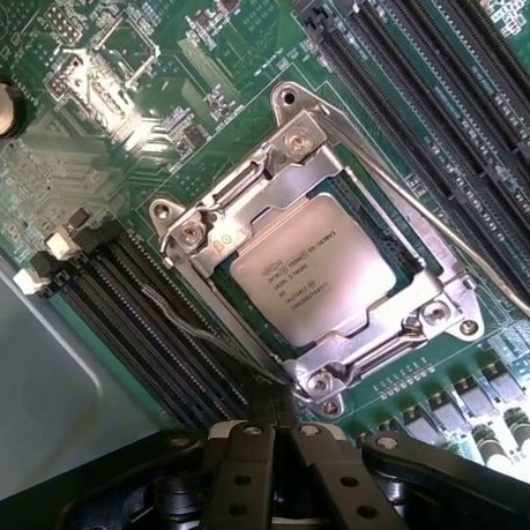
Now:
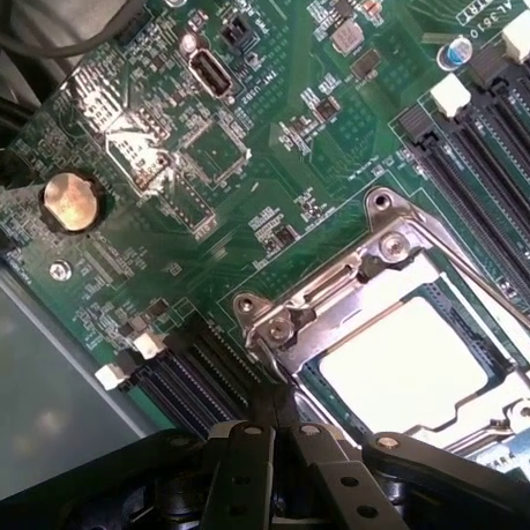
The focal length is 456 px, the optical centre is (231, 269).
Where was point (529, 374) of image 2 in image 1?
[441, 277]
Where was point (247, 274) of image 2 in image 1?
[162, 178]
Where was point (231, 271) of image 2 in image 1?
[147, 177]
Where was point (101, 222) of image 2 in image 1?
[21, 128]
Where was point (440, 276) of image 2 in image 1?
[345, 171]
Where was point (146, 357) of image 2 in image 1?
[58, 258]
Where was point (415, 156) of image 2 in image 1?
[318, 47]
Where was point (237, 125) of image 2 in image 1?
[145, 21]
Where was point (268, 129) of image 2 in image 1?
[175, 25]
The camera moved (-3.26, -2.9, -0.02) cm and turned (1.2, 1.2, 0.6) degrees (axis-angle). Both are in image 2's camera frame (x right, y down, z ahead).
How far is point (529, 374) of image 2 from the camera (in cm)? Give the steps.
In image 1: (441, 277)
Lens distortion: small
Without the rotation = (441, 277) rotated by (-1.2, -1.2, -0.6) degrees = (430, 284)
Disparity in x = 430 − 529 = -99 px
Pixels from centre = 430 − 231 = 199 px
Depth = (focal length × move right − pixels from centre × move ahead) / disparity = (456 × (-3.26) − 199 × (-0.02)) / (-99) = (-1486.56 − (-3.98)) / (-99) = -1482.58 / (-99) = 15.0 cm
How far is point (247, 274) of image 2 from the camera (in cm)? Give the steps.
In image 1: (162, 178)
Lens distortion: small
Without the rotation = (162, 178) rotated by (-1.2, -1.2, -0.6) degrees = (152, 188)
Disparity in x = 152 − 247 = -95 px
Pixels from centre = 152 − 231 = -79 px
Depth = (focal length × move right − pixels from centre × move ahead) / disparity = (456 × (-3.26) − (-79) × (-0.02)) / (-95) = (-1486.56 − 1.58) / (-95) = -1488.14 / (-95) = 15.7 cm
